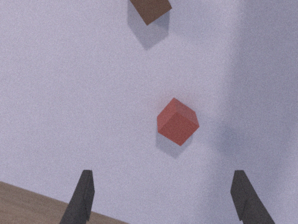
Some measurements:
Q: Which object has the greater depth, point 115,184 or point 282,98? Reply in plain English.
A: That's point 115,184.
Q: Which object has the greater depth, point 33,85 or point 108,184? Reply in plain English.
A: That's point 108,184.
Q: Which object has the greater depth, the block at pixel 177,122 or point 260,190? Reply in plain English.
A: That's point 260,190.
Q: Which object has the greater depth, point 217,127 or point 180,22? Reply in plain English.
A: That's point 217,127.
